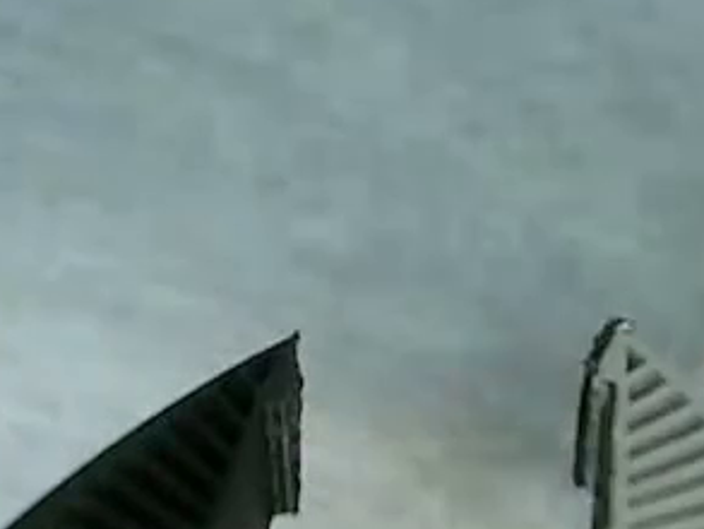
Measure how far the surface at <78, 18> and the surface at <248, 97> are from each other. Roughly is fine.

The distance is about 2 centimeters.

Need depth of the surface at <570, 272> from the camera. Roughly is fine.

Around 14 centimeters.

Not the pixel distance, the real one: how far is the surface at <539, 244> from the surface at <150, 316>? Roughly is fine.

I'd say 5 centimeters.

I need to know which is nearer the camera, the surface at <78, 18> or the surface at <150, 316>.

The closer one is the surface at <78, 18>.

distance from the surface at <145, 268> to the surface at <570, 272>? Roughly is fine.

Approximately 5 centimeters.

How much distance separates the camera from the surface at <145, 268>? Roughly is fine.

The surface at <145, 268> sits about 14 centimeters away.

